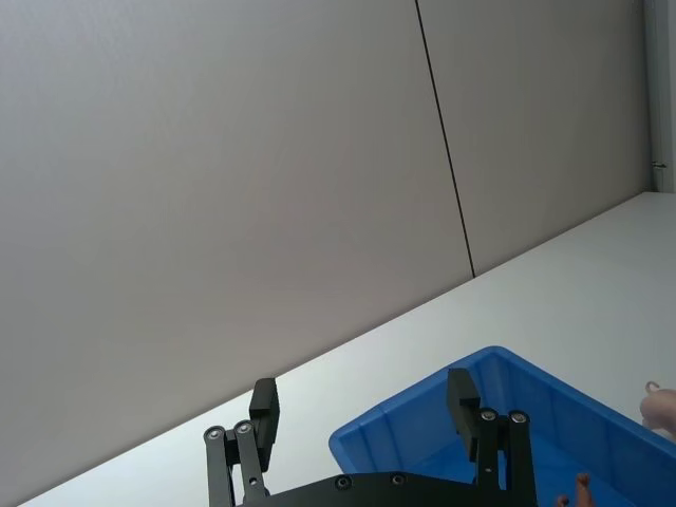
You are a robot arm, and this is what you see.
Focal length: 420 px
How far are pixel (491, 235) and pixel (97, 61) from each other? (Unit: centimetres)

58.2

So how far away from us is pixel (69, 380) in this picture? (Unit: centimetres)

47.0

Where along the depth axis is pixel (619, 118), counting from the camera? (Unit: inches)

28.6

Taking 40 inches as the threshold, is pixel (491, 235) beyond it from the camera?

no

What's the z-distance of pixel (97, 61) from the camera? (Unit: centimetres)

42.8

